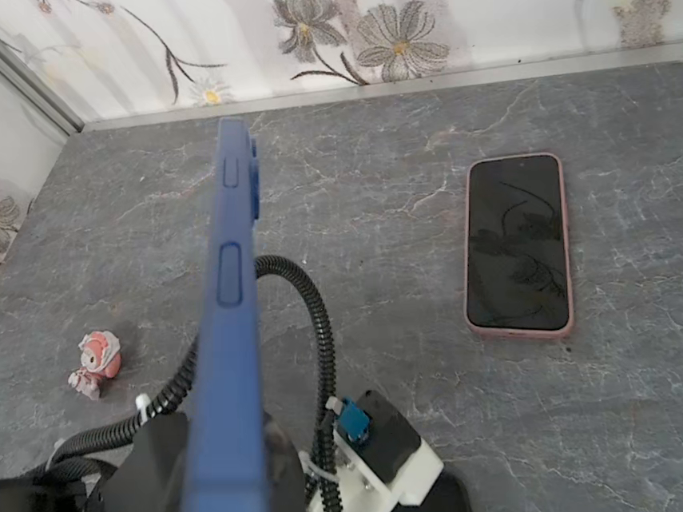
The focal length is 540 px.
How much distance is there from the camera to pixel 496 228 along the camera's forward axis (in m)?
0.49

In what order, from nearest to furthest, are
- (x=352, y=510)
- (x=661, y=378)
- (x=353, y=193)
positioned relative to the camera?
1. (x=352, y=510)
2. (x=661, y=378)
3. (x=353, y=193)

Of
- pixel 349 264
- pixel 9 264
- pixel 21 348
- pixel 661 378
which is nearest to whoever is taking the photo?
pixel 661 378

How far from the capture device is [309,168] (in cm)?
60.5

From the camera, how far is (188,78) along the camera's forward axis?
0.72m

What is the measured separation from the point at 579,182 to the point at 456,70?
0.648ft

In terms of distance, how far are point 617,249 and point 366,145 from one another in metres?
0.24

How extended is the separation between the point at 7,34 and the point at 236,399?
0.86 meters

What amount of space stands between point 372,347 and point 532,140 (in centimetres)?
22.4

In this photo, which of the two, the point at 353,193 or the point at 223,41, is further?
the point at 223,41

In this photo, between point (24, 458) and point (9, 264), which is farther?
point (9, 264)

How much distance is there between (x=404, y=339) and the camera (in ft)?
1.59

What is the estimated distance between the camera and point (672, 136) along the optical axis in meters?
0.48

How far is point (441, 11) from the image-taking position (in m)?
0.56

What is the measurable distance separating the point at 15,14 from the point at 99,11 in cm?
15.0

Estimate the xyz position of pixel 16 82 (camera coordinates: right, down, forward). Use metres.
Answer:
(-0.522, -0.260, 0.767)

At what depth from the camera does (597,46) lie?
1.845 feet

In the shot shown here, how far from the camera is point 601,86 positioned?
20.57 inches

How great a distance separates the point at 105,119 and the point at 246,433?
0.89 metres

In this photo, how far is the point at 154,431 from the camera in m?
0.22

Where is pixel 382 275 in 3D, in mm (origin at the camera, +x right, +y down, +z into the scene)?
(33, 13, 516)

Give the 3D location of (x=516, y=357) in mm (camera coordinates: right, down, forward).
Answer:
(122, 65, 448)

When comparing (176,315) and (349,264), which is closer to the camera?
(349,264)
